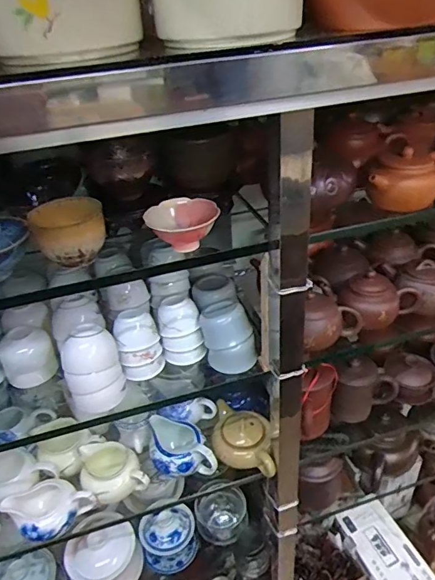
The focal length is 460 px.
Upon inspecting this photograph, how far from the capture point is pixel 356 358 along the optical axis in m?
0.703

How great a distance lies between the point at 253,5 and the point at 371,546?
3.436ft

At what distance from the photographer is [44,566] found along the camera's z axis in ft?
2.178

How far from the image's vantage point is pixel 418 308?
621 millimetres

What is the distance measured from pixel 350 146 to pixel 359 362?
0.326 m

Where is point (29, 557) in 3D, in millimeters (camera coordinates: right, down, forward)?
(-269, 383, 660)

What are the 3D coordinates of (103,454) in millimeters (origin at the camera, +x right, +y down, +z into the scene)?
(-168, 243, 679)

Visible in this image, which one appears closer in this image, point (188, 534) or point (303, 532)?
point (188, 534)

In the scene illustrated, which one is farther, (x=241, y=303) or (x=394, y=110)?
(x=394, y=110)

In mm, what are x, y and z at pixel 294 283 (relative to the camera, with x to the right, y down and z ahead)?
(78, -6, 465)

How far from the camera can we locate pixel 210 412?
0.720m

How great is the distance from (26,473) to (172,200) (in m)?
0.421

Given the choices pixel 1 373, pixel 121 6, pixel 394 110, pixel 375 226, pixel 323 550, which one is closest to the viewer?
pixel 121 6

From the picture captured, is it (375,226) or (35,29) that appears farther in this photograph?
(375,226)

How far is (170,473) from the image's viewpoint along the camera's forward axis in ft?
2.073

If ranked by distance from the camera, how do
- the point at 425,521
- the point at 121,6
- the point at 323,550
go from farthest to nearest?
the point at 425,521, the point at 323,550, the point at 121,6

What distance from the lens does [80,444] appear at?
0.649 m

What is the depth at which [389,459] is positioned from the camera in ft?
2.592

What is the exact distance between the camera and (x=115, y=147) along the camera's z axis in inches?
19.25

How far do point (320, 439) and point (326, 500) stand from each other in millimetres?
125

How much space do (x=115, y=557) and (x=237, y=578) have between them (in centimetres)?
39.4

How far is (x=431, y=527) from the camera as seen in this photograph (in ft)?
3.274

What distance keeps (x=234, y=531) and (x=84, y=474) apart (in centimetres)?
28.4
